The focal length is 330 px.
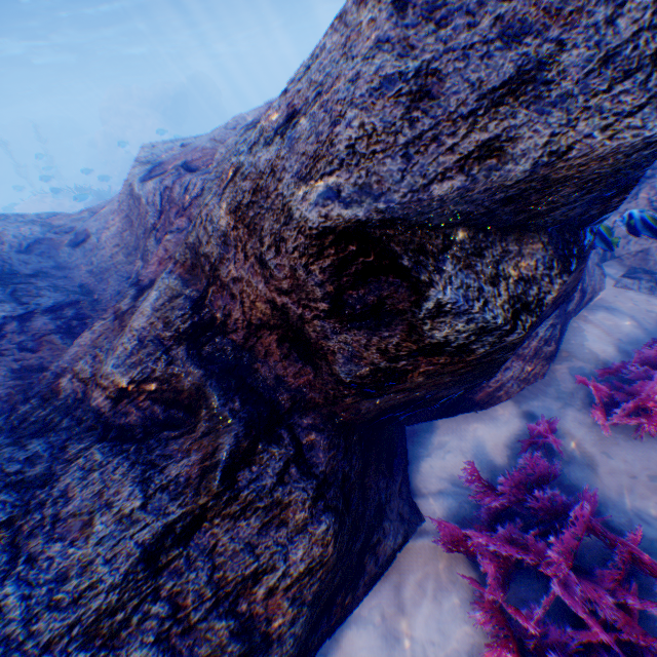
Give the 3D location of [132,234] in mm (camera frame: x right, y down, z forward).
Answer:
(-2856, -1372, 4797)

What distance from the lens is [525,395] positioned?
3.64 meters

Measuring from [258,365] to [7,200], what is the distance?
186 feet

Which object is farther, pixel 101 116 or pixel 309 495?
pixel 101 116

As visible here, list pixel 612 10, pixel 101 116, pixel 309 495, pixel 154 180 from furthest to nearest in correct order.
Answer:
pixel 101 116 > pixel 154 180 > pixel 309 495 > pixel 612 10

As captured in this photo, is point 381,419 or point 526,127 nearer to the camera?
point 526,127

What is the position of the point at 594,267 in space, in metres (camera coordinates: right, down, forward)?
(4.03, -0.92, 4.97)

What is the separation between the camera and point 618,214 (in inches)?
202

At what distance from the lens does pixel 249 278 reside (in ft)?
6.39

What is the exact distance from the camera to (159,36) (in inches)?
1288

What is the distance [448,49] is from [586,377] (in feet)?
12.0

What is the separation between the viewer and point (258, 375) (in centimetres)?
239

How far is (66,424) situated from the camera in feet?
7.36

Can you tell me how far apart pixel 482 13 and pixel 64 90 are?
6633 cm

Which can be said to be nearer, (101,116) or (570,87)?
(570,87)

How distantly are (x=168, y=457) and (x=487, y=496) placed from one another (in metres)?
2.57

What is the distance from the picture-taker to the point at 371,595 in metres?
3.01

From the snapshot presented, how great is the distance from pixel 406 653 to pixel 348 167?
11.8 feet

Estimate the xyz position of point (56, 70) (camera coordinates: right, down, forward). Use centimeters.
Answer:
(-2919, -2775, 3531)

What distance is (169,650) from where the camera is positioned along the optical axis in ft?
5.42

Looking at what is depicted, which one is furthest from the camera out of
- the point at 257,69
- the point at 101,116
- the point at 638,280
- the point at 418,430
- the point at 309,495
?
the point at 257,69

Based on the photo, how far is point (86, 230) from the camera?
5527 mm

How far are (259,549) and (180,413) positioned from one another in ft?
3.34
